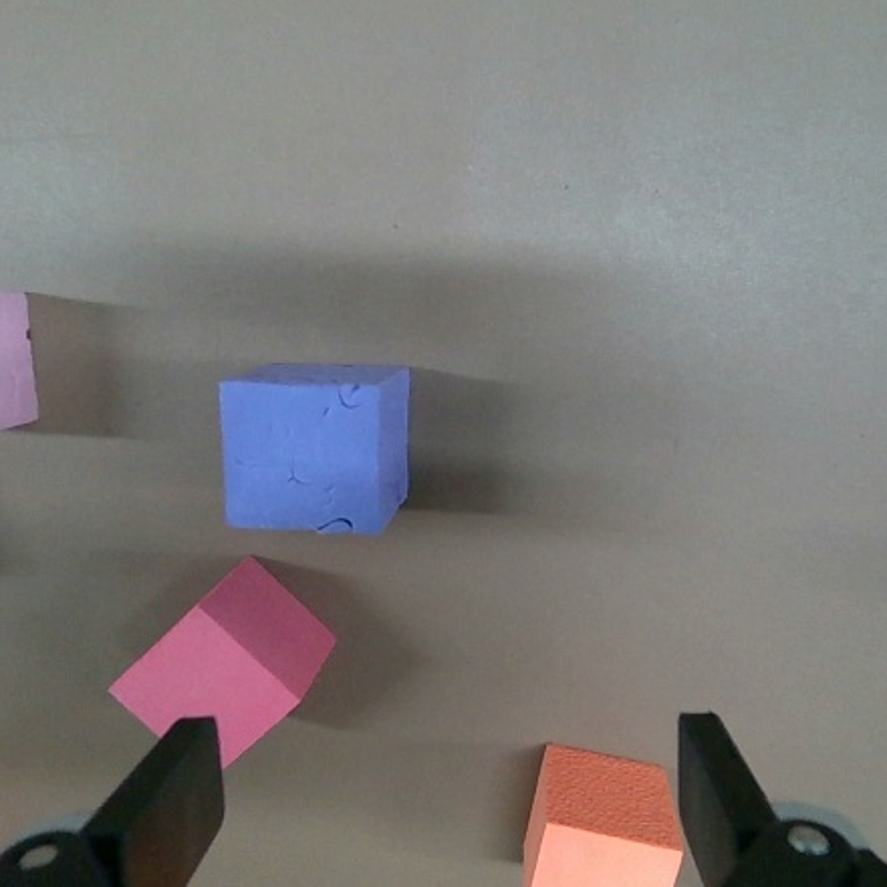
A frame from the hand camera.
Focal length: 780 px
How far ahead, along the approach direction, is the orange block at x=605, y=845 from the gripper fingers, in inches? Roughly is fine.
6 inches.
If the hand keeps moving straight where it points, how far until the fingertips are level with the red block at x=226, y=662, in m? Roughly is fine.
0.15 meters.
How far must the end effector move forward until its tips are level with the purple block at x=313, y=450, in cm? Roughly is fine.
14 centimeters.
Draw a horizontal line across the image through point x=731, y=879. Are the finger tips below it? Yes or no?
No.
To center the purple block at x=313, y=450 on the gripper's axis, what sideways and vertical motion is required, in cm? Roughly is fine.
Left 6 centimeters, up 4 centimeters.
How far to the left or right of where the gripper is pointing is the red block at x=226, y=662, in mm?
Left 101 millimeters.
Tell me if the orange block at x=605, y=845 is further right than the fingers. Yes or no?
Yes.
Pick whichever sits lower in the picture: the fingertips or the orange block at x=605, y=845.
The orange block at x=605, y=845.
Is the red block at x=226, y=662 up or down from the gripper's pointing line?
Down.
